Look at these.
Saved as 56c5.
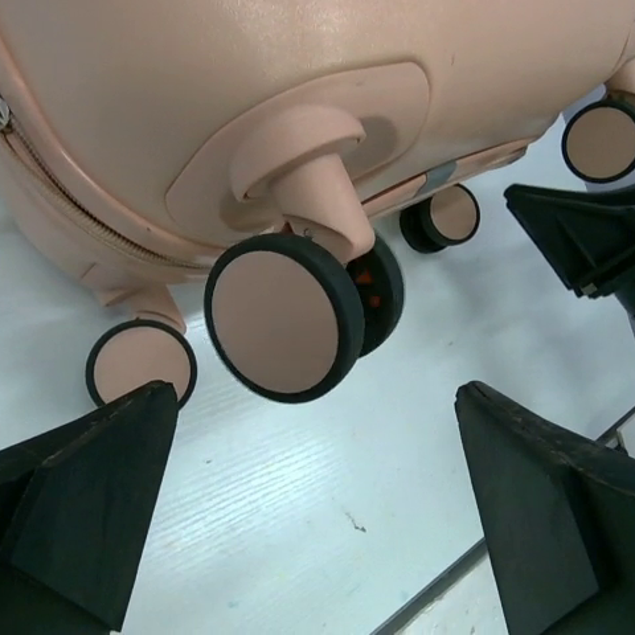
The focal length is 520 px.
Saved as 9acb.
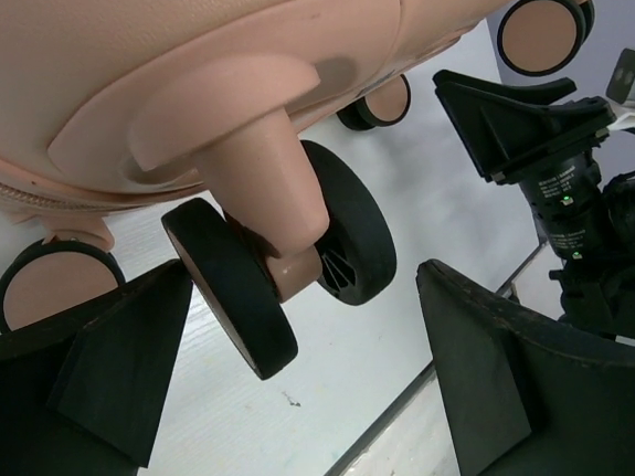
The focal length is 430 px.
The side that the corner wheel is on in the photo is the left.
